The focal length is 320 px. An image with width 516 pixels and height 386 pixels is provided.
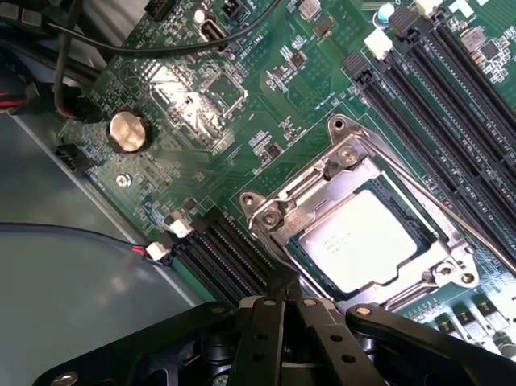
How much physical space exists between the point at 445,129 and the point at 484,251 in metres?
0.06

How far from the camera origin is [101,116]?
6.47 inches

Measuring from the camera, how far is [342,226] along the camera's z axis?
14.8cm

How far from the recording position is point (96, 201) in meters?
0.18

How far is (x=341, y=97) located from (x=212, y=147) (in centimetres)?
6.5

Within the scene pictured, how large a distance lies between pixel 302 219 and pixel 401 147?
0.179 ft

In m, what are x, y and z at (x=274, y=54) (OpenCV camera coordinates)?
(0.007, -0.063, 0.140)

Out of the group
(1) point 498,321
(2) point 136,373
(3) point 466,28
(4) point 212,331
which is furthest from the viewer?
(1) point 498,321

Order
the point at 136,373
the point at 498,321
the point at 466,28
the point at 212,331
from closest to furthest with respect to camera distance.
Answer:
the point at 136,373 → the point at 212,331 → the point at 466,28 → the point at 498,321

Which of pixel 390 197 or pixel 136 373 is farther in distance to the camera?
pixel 390 197

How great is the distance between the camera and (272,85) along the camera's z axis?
144 millimetres

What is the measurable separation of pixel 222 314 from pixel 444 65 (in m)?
0.13

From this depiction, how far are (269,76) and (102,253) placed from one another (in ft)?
0.39

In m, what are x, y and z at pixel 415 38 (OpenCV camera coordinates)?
(0.058, -0.058, 0.115)

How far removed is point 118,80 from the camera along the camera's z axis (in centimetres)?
15.9

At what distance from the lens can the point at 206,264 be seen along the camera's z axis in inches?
6.91

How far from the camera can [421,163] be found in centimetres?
13.8

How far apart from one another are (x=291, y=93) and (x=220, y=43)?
3.9 cm

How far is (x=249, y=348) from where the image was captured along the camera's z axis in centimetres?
8.1

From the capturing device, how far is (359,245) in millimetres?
149

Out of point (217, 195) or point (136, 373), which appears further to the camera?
point (217, 195)

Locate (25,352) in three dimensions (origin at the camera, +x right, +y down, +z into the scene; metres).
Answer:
(-0.080, 0.054, 0.108)

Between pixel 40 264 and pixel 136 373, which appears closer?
pixel 136 373
